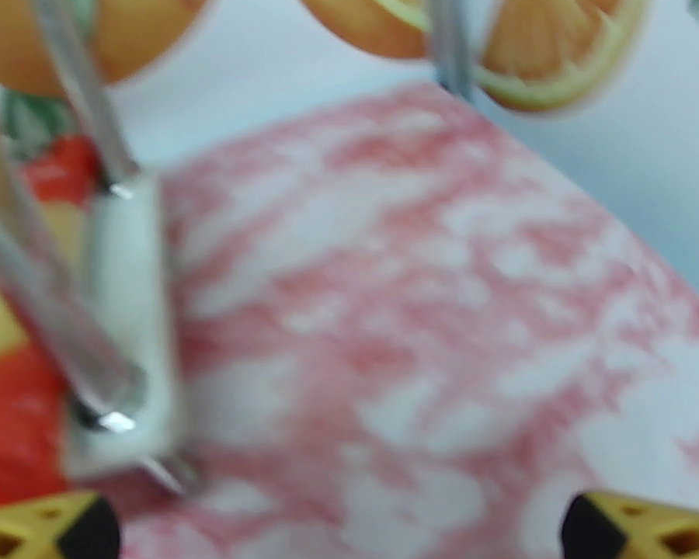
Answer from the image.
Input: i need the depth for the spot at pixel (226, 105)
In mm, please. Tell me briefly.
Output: The depth of the spot at pixel (226, 105) is 441 mm.
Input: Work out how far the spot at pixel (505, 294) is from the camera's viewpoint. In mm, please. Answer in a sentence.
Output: Looking through the camera, the spot at pixel (505, 294) is about 261 mm away.
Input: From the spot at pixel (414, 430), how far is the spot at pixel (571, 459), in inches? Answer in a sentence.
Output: The real-world distance between the spot at pixel (414, 430) and the spot at pixel (571, 459) is approximately 2.7 in.
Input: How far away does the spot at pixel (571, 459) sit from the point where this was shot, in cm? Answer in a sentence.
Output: Relative to the camera, the spot at pixel (571, 459) sits at a depth of 18.9 cm.
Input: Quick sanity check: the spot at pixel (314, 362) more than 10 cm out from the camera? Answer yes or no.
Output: Yes.
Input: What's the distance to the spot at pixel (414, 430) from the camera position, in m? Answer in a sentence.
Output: The camera sees the spot at pixel (414, 430) at a depth of 0.213 m.
